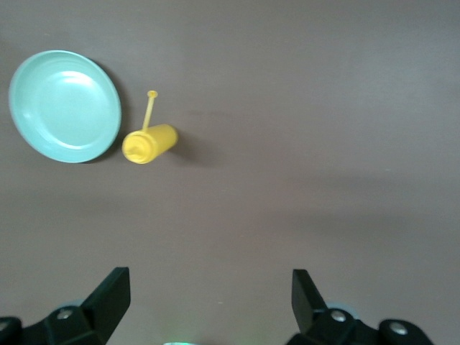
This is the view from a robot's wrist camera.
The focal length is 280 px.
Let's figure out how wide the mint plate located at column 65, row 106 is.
About 205 mm.
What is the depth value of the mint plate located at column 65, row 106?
About 516 mm.
